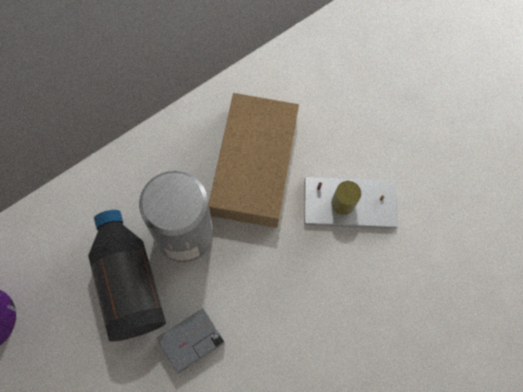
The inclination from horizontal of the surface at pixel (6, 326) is 89°.
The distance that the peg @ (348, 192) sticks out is 4 cm.
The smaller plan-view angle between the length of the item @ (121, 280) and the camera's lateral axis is 71°.
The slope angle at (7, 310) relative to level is 89°.
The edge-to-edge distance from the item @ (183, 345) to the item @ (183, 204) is 6 cm.
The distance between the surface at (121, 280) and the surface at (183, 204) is 11 cm.
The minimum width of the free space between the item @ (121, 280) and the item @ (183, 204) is 1 cm.
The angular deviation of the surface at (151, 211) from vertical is 90°.
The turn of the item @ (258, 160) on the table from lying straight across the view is 80°.
